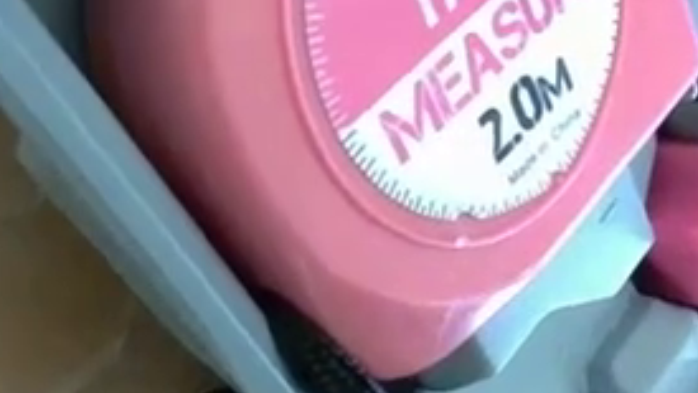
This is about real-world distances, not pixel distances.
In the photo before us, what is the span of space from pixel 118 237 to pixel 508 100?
3.9cm

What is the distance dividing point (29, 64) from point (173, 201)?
0.017m

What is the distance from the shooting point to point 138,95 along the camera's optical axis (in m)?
0.071

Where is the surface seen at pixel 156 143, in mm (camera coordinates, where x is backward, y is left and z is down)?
(-72, 17, -5)

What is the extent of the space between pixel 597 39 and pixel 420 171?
26 mm

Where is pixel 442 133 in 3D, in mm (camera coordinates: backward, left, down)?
(-78, -8, -6)

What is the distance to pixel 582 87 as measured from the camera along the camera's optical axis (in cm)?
8.9

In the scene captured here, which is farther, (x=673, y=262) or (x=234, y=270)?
(x=673, y=262)

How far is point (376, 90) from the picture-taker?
0.241 ft

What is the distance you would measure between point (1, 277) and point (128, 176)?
2.3cm

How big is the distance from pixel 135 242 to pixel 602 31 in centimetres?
5.3

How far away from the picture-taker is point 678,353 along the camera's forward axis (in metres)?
0.127

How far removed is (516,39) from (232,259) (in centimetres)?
3.4

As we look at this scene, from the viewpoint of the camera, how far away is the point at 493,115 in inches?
3.21

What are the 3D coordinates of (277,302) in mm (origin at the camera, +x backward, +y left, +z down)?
(-77, 7, 10)

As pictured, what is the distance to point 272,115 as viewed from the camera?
0.069 m

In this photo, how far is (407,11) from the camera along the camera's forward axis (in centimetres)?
7.4

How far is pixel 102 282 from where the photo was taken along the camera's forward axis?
8.9 centimetres

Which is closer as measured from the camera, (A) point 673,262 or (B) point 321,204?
(B) point 321,204

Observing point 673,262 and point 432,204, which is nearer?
point 432,204

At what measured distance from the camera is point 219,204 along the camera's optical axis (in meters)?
0.071
